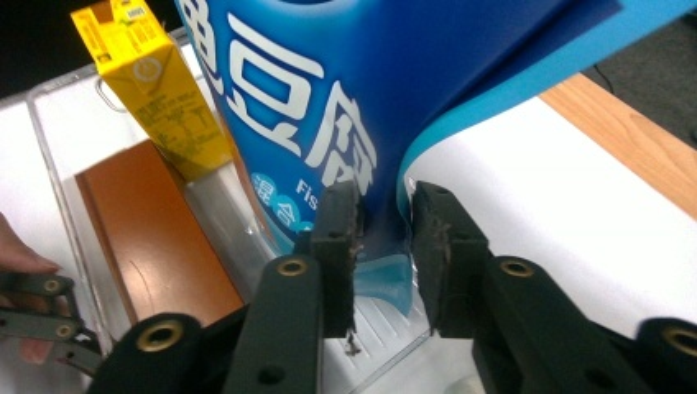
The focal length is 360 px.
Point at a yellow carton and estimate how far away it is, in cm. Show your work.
Pixel: (133, 51)
Edge pixels: (124, 101), (186, 68)
Size in the image = √((186 − 124)² + (101 − 68)²) = 70 px
Real size ≈ 3.8 cm
Depth = focal length × real size ÷ size in the image = 360 × 3.8 ÷ 70 = 19.5 cm
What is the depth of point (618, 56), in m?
1.23
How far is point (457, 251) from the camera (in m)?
0.07
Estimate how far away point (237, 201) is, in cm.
26.8
